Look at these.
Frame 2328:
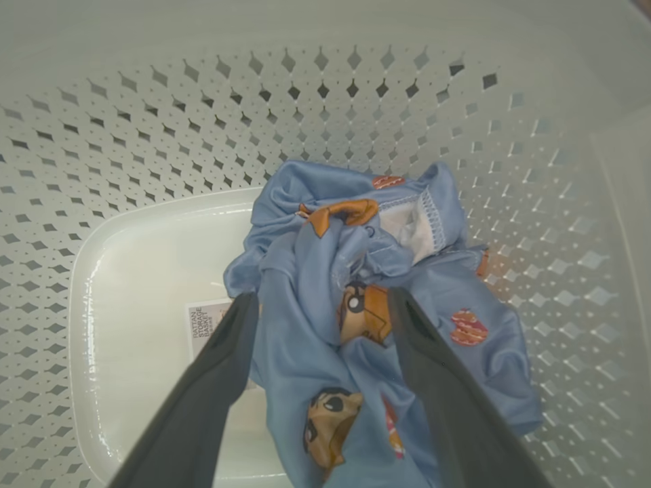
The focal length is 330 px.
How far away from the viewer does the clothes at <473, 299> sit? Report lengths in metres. 0.160 m
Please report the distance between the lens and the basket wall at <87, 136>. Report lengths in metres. 0.153 m
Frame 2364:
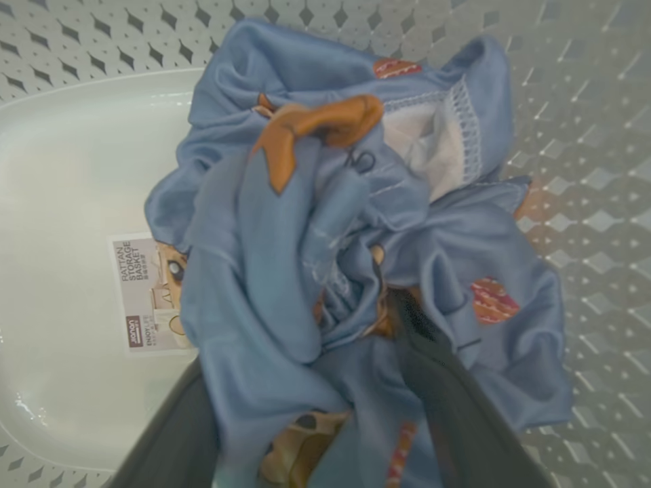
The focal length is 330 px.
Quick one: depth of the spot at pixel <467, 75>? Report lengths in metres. 0.109 m
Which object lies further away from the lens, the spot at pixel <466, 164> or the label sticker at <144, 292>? the label sticker at <144, 292>
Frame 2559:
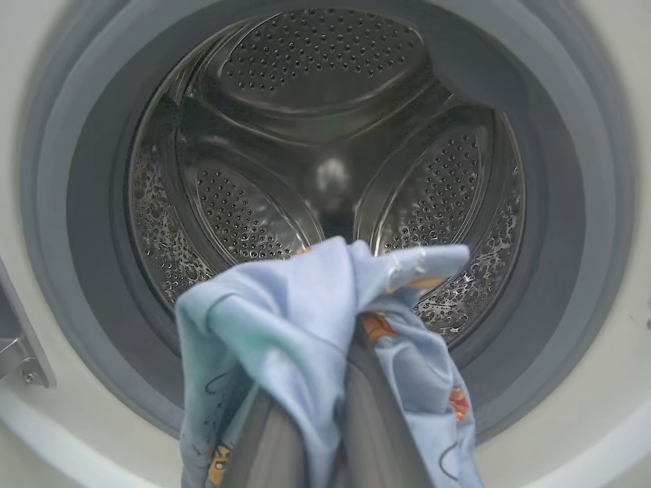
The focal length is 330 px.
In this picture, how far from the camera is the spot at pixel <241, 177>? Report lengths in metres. 0.519 m
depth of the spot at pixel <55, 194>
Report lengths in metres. 0.169 m
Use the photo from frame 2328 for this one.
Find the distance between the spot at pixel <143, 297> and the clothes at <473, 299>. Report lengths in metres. 0.194 m
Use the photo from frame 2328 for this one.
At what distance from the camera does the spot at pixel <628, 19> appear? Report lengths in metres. 0.094 m
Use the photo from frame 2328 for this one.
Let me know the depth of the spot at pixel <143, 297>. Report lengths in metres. 0.207 m
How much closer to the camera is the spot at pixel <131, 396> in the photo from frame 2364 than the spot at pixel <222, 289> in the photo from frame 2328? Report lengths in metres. 0.056 m
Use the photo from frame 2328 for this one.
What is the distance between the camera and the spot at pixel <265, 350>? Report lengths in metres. 0.131 m
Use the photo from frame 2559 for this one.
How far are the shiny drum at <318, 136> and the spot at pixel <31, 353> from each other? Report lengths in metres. 0.398 m
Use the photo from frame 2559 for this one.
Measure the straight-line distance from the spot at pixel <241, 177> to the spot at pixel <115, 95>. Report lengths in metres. 0.363 m
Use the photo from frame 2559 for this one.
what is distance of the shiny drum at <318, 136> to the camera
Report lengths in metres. 0.477 m
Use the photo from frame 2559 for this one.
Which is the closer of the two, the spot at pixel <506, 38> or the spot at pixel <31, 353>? the spot at pixel <506, 38>
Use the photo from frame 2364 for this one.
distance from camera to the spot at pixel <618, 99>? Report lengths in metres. 0.094 m
